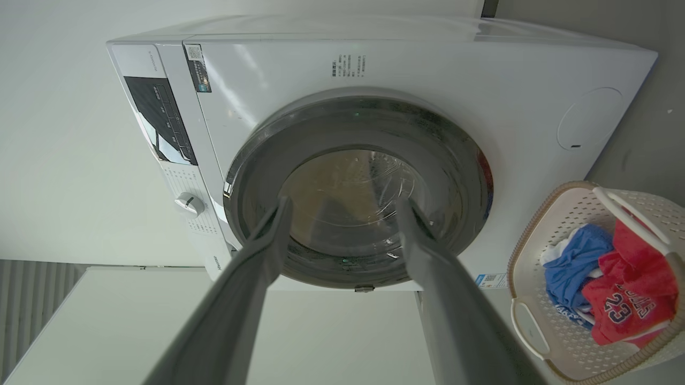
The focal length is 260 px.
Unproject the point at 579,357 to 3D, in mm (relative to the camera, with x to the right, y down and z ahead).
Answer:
(416, 292, 438)

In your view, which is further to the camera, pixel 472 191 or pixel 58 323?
pixel 58 323

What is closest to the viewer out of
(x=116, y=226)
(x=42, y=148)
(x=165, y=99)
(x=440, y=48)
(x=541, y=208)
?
(x=440, y=48)

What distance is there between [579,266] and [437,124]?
378mm

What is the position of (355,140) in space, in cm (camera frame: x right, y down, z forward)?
(2.3, -7.6, 40.8)

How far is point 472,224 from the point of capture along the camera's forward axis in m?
0.497

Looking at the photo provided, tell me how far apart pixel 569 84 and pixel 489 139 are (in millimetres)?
136

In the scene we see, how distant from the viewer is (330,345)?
1293 millimetres

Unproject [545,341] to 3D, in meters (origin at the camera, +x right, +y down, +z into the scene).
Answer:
(0.376, 0.280, 0.470)

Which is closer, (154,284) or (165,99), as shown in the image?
(165,99)

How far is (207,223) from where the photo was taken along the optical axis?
1.891 feet

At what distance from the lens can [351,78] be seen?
0.384 meters

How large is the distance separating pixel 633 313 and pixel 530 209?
239 mm

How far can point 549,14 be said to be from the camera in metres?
0.618

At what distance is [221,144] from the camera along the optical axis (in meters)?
0.452

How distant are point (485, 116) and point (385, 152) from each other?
170mm

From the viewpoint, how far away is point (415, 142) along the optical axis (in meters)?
0.395

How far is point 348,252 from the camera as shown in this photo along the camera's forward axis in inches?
25.40

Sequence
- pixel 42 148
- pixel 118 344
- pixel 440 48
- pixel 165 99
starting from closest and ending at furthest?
pixel 440 48 → pixel 165 99 → pixel 42 148 → pixel 118 344

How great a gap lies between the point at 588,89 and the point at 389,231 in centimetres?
43.4

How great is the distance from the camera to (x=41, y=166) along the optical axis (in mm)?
1167

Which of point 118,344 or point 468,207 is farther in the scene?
point 118,344

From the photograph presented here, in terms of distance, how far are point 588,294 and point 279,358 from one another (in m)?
1.253
